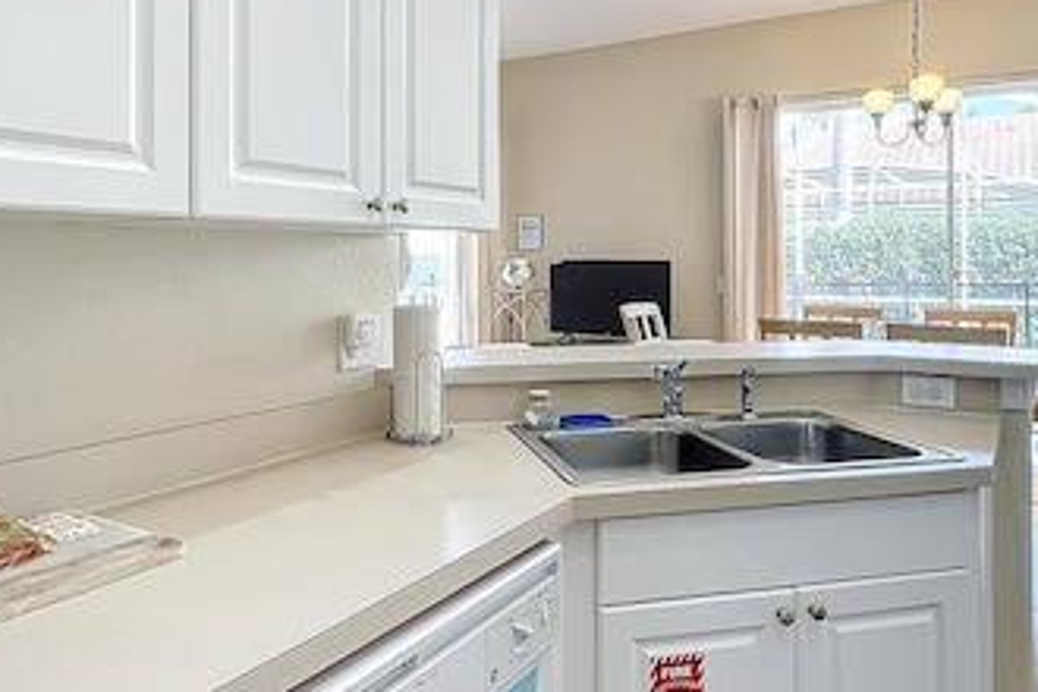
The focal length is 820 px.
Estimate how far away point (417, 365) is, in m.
1.75
